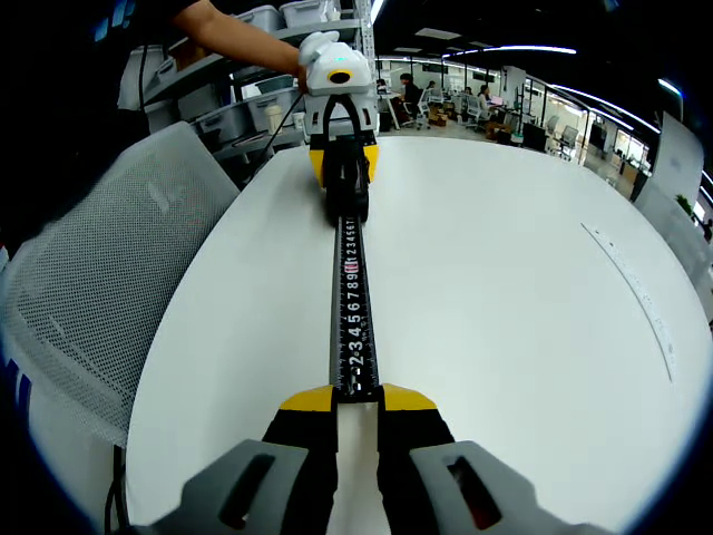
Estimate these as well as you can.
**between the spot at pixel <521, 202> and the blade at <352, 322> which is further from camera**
spot at pixel <521, 202>

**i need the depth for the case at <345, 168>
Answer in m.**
0.227

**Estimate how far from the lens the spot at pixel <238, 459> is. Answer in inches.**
1.8

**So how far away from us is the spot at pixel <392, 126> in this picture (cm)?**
364.2

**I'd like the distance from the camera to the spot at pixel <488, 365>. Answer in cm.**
13.8

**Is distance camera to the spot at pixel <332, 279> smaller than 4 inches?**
nope

